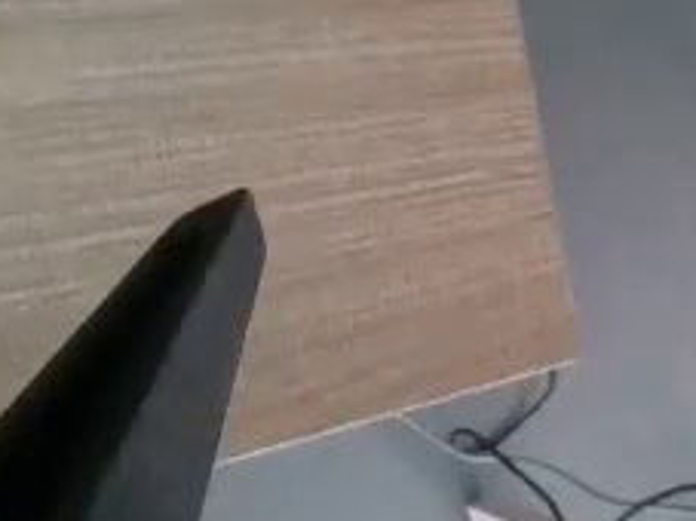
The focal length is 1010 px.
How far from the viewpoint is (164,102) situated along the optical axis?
328mm

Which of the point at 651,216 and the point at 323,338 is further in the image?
the point at 651,216

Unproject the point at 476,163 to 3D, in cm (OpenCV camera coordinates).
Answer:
(4.8, -3.6, 36.7)

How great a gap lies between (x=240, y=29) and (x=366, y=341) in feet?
0.364

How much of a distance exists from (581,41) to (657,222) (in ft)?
0.880

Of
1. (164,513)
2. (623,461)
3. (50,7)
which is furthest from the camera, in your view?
(623,461)

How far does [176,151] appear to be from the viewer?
32.9cm

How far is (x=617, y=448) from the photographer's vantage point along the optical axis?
4.252ft

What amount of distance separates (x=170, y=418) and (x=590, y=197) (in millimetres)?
1242

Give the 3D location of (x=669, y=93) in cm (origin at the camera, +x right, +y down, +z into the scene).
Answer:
(44.6, -23.6, 133.9)

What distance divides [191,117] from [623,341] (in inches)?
42.08

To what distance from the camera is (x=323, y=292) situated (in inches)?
13.54

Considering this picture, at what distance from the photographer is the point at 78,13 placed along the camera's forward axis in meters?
0.320

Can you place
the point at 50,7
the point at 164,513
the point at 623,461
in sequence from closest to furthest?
the point at 164,513 → the point at 50,7 → the point at 623,461

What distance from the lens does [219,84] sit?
1.097 feet

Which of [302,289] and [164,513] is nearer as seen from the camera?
[164,513]

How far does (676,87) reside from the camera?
134.4cm

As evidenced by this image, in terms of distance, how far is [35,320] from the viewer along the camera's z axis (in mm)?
313

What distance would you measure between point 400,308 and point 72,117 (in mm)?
120

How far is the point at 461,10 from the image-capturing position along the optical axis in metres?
0.365

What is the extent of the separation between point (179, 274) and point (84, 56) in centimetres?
23.1

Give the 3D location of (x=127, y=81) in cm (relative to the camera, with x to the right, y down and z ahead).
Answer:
(-6.5, -5.5, 32.4)

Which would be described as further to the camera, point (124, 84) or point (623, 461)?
point (623, 461)
